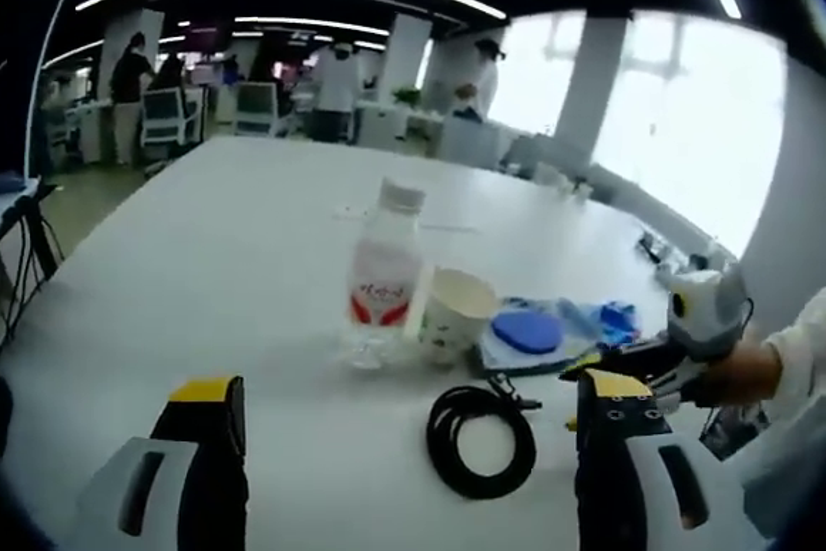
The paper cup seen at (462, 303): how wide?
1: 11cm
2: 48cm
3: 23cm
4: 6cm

4

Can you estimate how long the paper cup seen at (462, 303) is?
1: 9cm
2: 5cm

1

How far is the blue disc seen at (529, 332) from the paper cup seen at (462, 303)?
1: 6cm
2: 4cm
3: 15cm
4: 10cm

3

